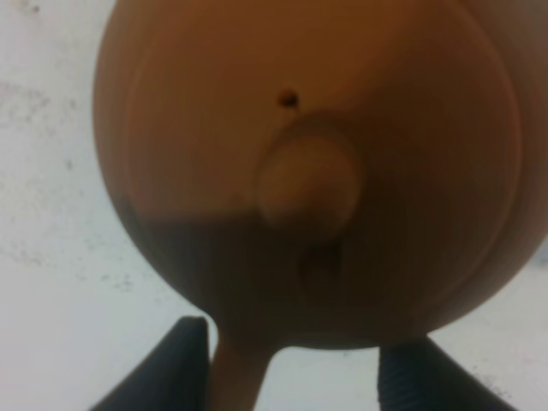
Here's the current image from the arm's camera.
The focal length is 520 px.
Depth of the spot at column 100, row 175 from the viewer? 15.8 cm
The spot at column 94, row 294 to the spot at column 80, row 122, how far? 5.7 cm
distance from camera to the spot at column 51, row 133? 15.6 cm
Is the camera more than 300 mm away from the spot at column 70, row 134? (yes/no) no
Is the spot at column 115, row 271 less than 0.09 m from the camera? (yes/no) no
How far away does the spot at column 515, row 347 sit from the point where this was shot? 15.5 cm
